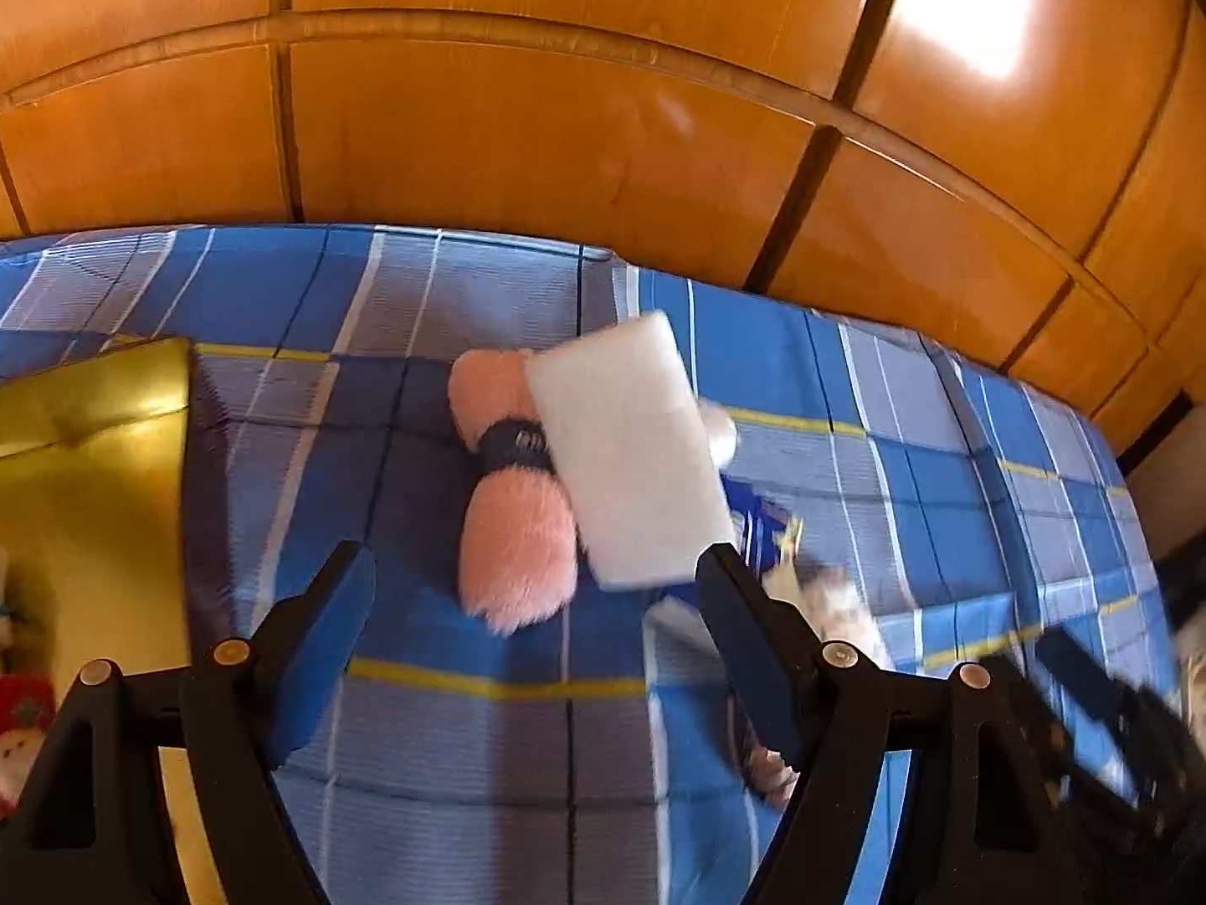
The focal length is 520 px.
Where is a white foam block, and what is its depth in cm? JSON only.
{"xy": [614, 399], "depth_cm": 17.3}
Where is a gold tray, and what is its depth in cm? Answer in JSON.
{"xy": [112, 452], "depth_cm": 20.1}
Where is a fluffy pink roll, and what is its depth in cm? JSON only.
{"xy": [517, 542], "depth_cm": 17.5}
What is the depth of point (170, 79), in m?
0.247
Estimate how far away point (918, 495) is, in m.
0.268
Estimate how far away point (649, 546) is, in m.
0.179
